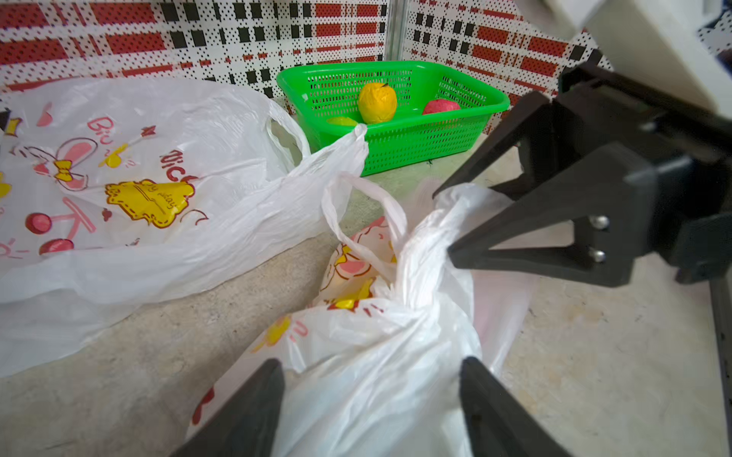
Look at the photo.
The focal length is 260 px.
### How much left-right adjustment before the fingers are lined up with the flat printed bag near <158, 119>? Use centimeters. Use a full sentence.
In the left-right direction, the flat printed bag near <158, 119> is displaced from the claw by 25.6 cm to the left.

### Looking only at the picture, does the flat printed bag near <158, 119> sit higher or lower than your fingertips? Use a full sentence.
In the picture, the flat printed bag near <158, 119> appears higher than the fingertips.

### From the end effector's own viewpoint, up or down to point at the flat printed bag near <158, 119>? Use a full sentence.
Pointing the TCP at the flat printed bag near <158, 119> means moving it in the image up.

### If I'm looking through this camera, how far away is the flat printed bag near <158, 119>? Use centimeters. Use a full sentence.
The camera is separated from the flat printed bag near <158, 119> by 31.1 cm.

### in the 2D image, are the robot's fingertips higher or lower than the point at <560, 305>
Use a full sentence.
In the 2D image, the robot's fingertips appear lower than the point at <560, 305>.

